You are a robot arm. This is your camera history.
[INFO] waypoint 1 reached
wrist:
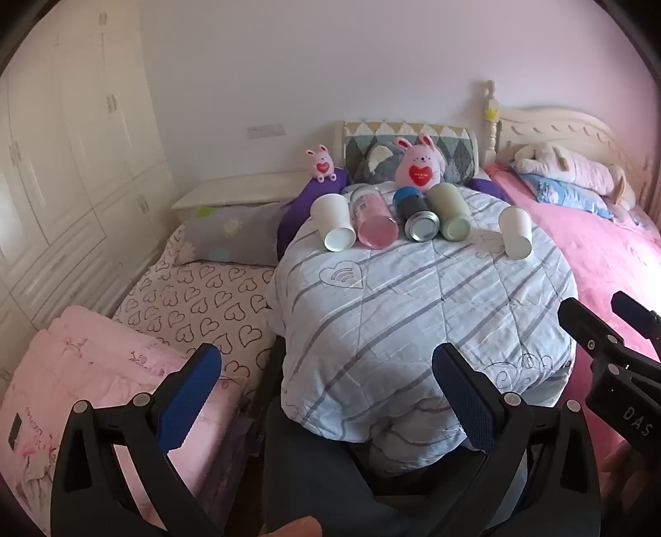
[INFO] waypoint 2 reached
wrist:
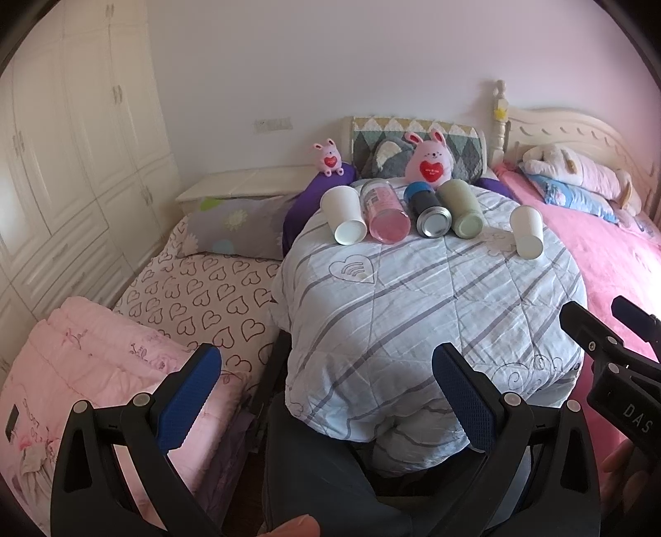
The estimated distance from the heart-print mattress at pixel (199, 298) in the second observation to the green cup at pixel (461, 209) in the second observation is 37.9 inches.
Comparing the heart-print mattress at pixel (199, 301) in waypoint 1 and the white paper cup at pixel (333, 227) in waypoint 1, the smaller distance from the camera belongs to the white paper cup.
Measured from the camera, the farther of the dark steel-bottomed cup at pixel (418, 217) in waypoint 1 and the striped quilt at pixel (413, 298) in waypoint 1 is the dark steel-bottomed cup.
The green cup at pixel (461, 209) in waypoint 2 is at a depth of 14.7 inches.
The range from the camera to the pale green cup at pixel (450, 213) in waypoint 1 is 15.2 inches.
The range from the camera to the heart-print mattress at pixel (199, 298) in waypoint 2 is 37.3 inches.
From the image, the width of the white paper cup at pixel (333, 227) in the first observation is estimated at 2.2 inches.
